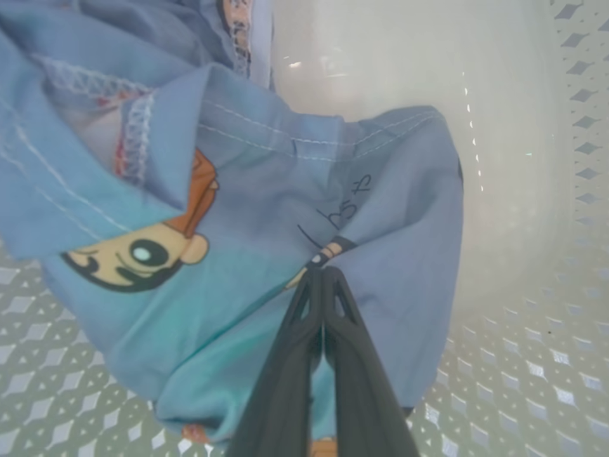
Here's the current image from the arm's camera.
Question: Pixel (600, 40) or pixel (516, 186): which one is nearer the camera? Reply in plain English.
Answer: pixel (600, 40)

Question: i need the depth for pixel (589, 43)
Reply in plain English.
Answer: Approximately 10.7cm.

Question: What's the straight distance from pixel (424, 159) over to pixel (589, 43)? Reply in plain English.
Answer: ~7.6cm

